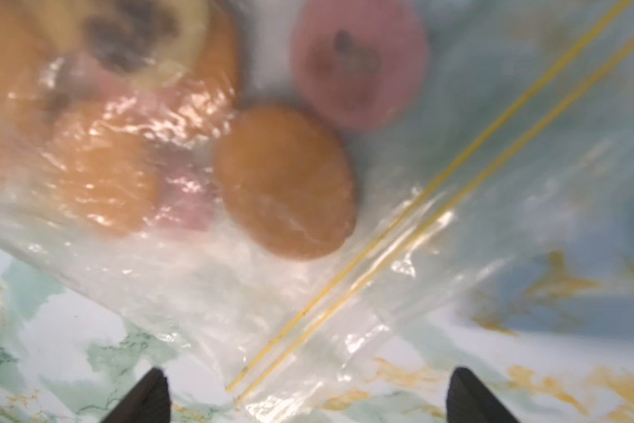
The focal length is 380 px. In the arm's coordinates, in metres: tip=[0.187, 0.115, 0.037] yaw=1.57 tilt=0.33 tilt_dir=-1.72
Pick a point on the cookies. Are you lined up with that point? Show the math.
Cookies: at (285, 180)
Going straight down, the gripper lands at: (329, 308)
Offset right in the picture: about -0.014 m
Offset up in the picture: about 0.040 m
Picture right, in the arm's axes = (cos(yaw), sin(yaw)) = (cos(1.57), sin(1.57)) = (0.001, 1.000)
Picture up, in the arm's axes = (-sin(yaw), cos(yaw)) = (-1.000, 0.001)
Move = offset right * picture right + offset up * picture up = -0.014 * (0.001, 1.000) + 0.040 * (-1.000, 0.001) = (-0.040, -0.014) m
Target = tip + move = (0.187, 0.115) + (-0.040, -0.014) = (0.147, 0.101) m
Distance to move = sqrt((-0.040)^2 + (-0.014)^2) = 0.042 m
Lined up (within 0.02 m)? 0.042 >= 0.02, so no
